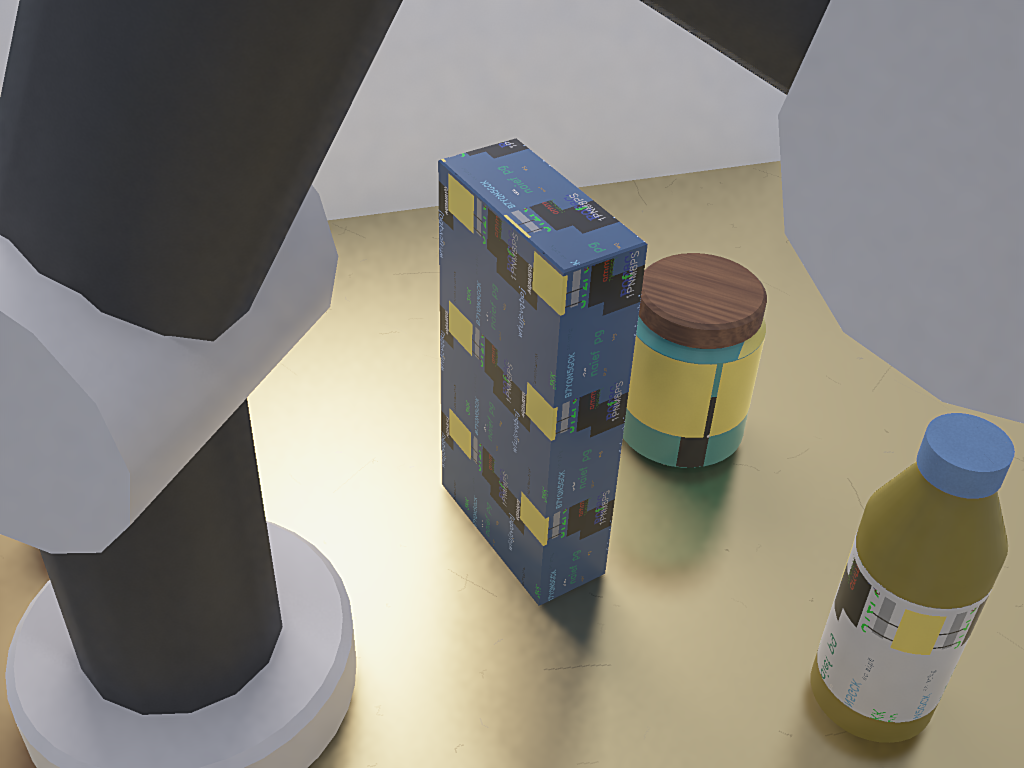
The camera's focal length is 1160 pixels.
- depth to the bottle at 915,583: 421 mm.
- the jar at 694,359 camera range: 549 mm.
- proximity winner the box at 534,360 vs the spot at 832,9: The spot at 832,9.
